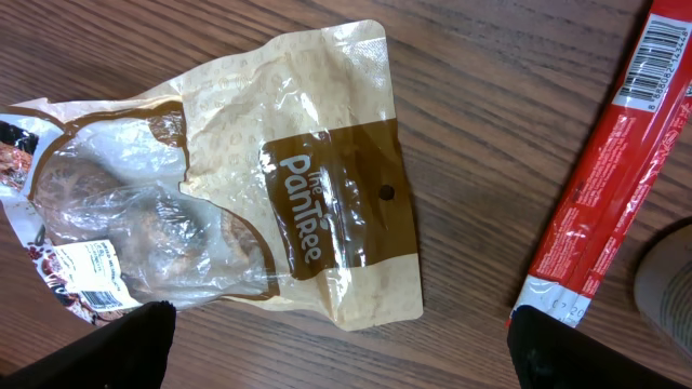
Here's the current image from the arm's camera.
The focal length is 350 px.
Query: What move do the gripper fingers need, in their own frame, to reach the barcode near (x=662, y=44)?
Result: 0.118 metres right, 0.068 metres up, 0.069 metres forward.
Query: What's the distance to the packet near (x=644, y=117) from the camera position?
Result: 0.136 metres.
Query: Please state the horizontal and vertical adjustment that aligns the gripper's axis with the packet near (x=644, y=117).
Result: 0.118 metres right, 0.042 metres up.
